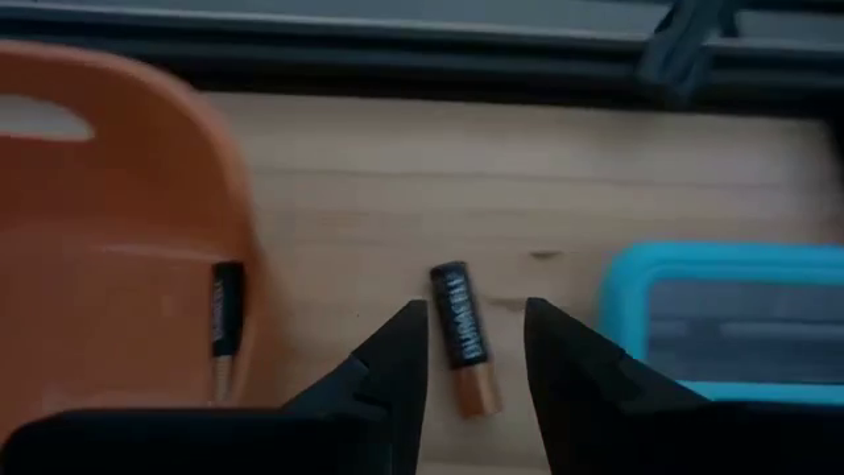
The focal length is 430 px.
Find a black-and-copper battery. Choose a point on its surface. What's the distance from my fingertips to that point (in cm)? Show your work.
Where the fingertips would meet: pixel (465, 312), depth ≈ 10.9 cm
Black-and-copper battery: pixel (467, 348), depth ≈ 13.7 cm
Forward = object depth − fingertip depth = 13.7 − 10.9 = 2.8 cm
Right of the fingertips ≈ 0.3 cm
Down from the fingertips ≈ 1.7 cm
Total distance = √(forward² + right² + down²) = √(2.8² + 0.3² + 1.7²) = 3.3 cm
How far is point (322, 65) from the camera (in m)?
0.163
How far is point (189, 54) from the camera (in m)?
0.162
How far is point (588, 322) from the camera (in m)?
0.147
